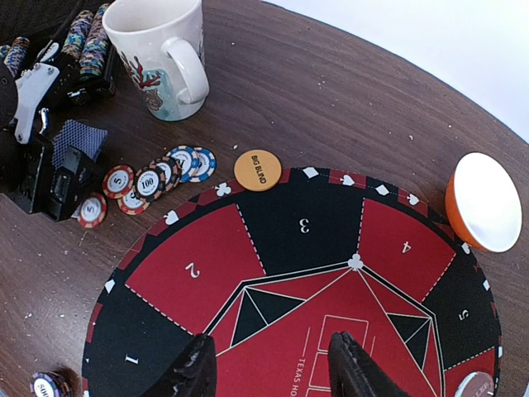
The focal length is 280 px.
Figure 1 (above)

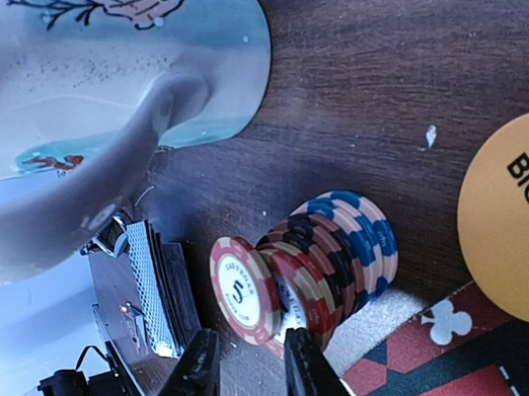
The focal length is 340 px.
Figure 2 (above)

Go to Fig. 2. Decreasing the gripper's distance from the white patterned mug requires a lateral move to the left.
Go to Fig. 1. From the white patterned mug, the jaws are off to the right as seen in the photo.
